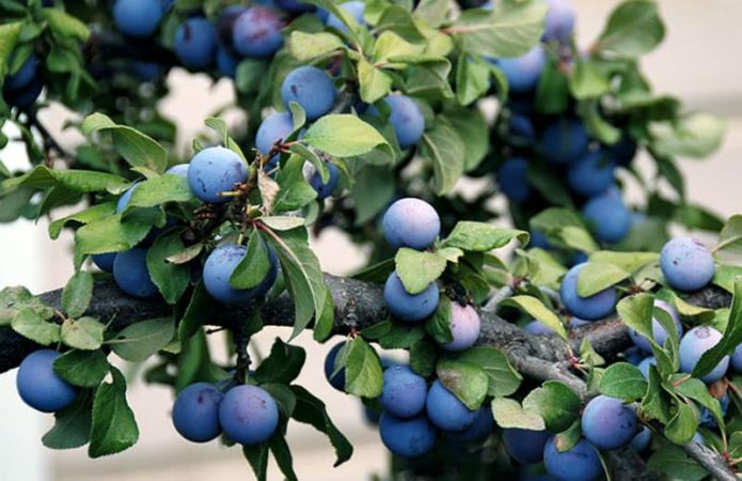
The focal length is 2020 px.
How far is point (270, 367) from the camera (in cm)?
50.9
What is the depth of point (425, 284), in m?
0.470
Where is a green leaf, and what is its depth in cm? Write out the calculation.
Pixel: (112, 419)
Opposite edges: (109, 453), (115, 368)
Span in pixels = sqrt((115 - 109)^2 + (453 - 368)^2) = 85 px
Actual span: about 2.0 cm
Depth = focal length * actual span / span in pixels = 2020 * 2.0 / 85 = 47.5 cm
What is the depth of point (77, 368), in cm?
47.3
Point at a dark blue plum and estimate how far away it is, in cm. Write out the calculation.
Pixel: (225, 269)
Opposite edges: (204, 272), (274, 278)
Span in pixels = sqrt((274 - 204)^2 + (278 - 272)^2) = 70 px
Actual span: about 1.6 cm
Depth = focal length * actual span / span in pixels = 2020 * 1.6 / 70 = 46.2 cm
